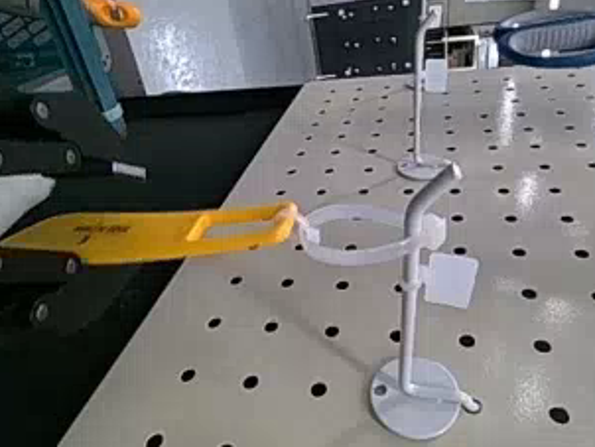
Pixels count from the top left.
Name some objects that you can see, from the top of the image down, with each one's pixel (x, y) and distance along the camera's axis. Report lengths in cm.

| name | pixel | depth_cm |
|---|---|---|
| orange plastic handle | [284, 213] | 11.6 |
| white metal hook stand | [410, 396] | 15.7 |

